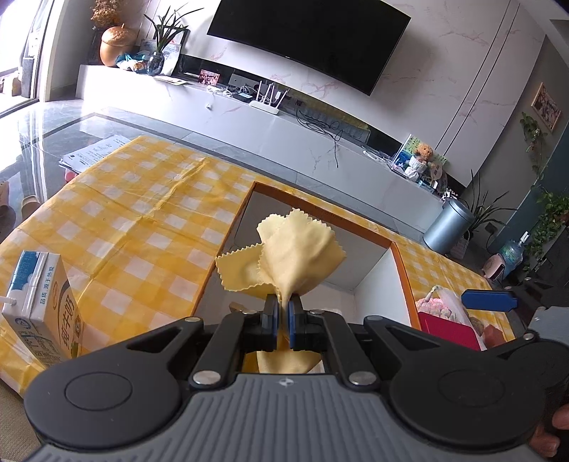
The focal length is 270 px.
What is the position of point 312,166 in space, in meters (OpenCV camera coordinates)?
(0.174, -0.472, 1.726)

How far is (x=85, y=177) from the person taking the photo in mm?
362

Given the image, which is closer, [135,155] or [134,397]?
[134,397]

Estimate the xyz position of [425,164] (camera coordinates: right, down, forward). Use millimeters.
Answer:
(1039, -538, 1727)

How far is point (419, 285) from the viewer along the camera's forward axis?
0.519m

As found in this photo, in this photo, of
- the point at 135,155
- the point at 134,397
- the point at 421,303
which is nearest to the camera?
the point at 134,397

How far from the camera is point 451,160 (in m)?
1.795

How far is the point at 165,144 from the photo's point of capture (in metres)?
0.547

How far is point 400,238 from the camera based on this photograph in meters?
0.645

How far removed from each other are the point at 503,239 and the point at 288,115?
2495mm

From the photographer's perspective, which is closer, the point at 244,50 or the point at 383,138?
the point at 244,50

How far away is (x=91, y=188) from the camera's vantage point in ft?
1.148

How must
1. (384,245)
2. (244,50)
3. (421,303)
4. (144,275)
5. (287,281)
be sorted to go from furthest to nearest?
1. (244,50)
2. (421,303)
3. (384,245)
4. (144,275)
5. (287,281)

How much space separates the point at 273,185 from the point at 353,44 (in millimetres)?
1415

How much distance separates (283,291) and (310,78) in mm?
1858

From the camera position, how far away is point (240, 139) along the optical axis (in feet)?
5.449

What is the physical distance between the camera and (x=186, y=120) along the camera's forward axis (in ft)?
5.255

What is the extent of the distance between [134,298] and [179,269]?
7.3cm

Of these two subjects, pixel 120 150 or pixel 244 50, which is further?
pixel 244 50

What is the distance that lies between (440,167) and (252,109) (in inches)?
57.99

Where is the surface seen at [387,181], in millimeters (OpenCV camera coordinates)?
(707, -387, 1732)

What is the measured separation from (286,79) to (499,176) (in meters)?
2.022

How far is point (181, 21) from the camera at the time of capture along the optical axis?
4.431 feet
